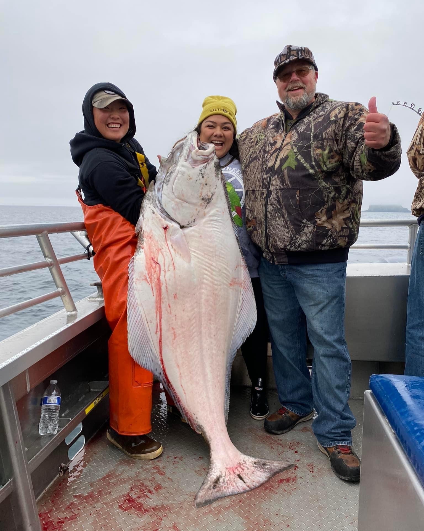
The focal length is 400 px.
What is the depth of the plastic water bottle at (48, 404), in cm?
214.8
